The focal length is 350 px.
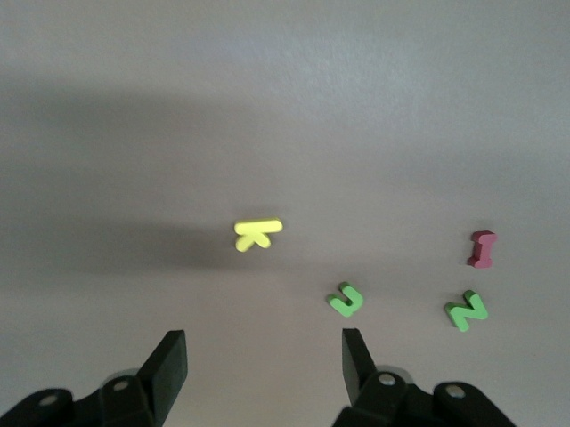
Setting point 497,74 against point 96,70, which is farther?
point 497,74

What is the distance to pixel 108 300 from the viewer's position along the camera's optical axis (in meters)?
0.259

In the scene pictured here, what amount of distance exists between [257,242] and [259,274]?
0.102 ft

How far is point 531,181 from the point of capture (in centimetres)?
28.0

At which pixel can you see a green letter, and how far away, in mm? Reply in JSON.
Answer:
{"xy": [344, 300], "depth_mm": 290}

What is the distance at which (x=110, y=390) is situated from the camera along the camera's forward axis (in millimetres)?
105

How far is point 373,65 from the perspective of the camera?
0.232m

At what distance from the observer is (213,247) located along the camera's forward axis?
0.846ft

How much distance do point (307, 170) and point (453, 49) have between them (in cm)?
13.1

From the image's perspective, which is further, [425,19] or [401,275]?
[401,275]

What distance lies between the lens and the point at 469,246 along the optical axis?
11.52 inches

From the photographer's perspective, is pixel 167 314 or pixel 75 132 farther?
pixel 167 314

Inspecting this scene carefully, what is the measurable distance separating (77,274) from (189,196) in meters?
0.102

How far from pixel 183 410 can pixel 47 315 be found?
14.0 centimetres

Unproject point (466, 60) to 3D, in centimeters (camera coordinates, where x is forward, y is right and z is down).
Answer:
(24.0, 12.6, -10.9)

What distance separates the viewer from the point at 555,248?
0.307 m

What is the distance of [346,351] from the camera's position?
0.140m

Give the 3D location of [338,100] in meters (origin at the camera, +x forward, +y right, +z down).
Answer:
(0.237, 0.036, -0.078)
